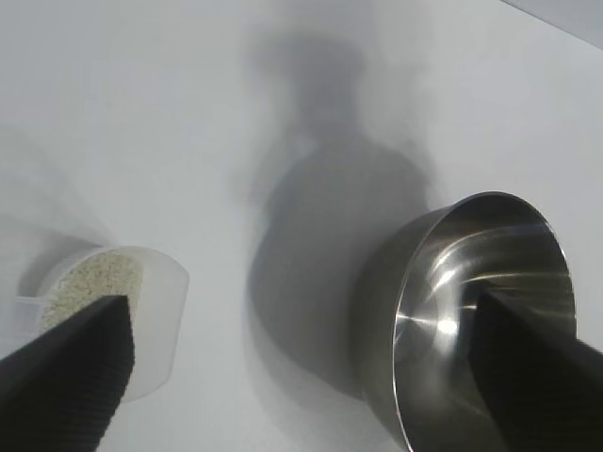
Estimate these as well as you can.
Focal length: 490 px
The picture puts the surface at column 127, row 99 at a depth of 310 millimeters.
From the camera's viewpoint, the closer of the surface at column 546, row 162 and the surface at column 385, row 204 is the surface at column 385, row 204.
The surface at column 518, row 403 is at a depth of 102 millimeters.
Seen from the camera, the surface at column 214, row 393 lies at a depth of 327 millimeters.
